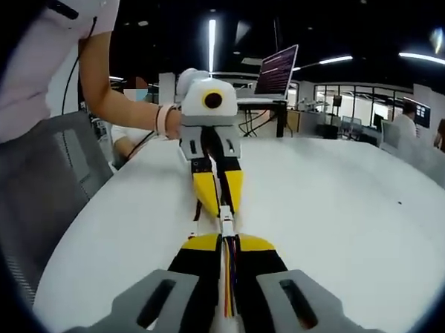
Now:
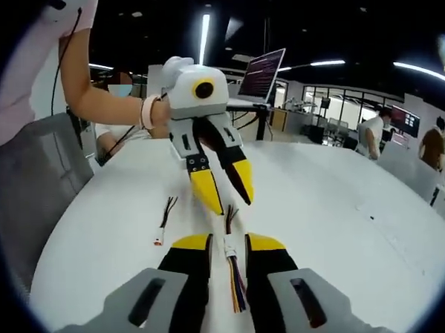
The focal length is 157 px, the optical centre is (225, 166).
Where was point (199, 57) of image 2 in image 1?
[208, 62]
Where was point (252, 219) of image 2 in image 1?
[289, 208]
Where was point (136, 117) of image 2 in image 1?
moved
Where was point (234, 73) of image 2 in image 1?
[244, 76]
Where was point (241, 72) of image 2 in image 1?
[252, 75]
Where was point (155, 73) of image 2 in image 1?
[165, 81]
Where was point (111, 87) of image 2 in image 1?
[126, 92]
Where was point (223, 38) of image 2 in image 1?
[232, 42]
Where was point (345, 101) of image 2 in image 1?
[356, 97]
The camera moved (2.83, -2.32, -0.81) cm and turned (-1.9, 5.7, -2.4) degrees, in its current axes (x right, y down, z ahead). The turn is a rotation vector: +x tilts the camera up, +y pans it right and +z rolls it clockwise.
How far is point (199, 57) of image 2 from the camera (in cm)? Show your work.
In image 1: (208, 62)
Lens distortion: too large to triangulate
Depth: about 455.5 cm
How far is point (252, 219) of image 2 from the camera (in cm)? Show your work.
In image 1: (289, 208)
Lens distortion: too large to triangulate
Depth: about 22.3 cm
